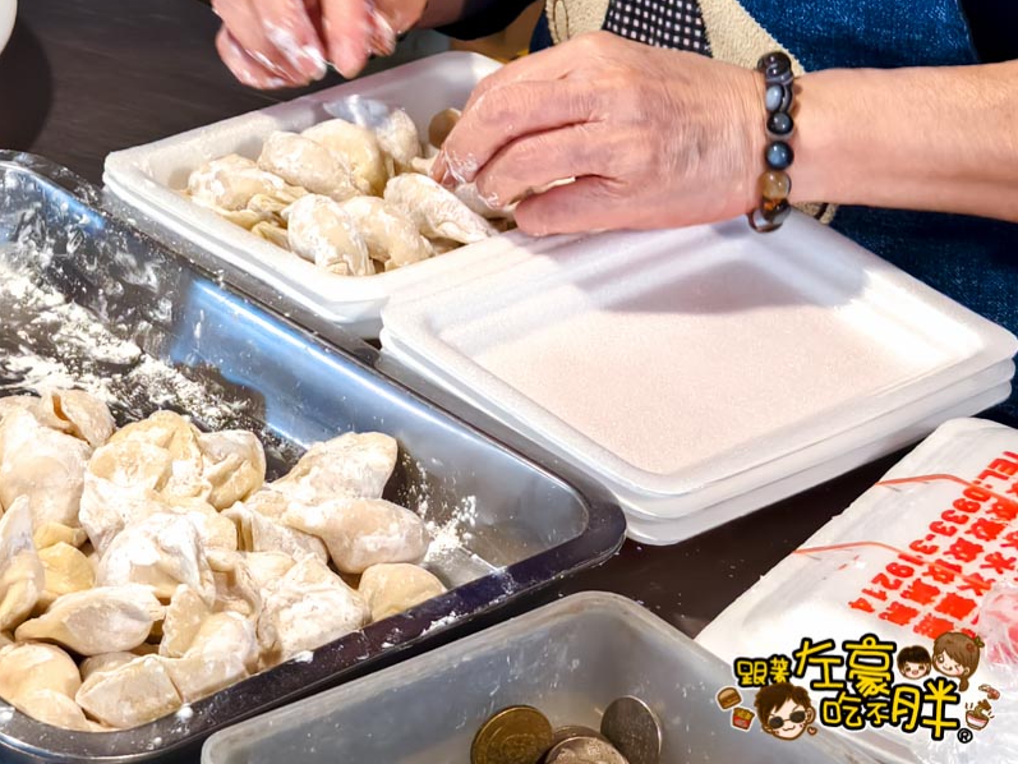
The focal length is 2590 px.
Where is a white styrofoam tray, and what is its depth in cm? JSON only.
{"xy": [288, 267], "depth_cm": 92.5}
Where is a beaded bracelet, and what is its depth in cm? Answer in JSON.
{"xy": [775, 142], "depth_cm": 93.5}
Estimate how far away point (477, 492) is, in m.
0.849
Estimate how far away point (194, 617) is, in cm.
75.8
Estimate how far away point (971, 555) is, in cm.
81.1
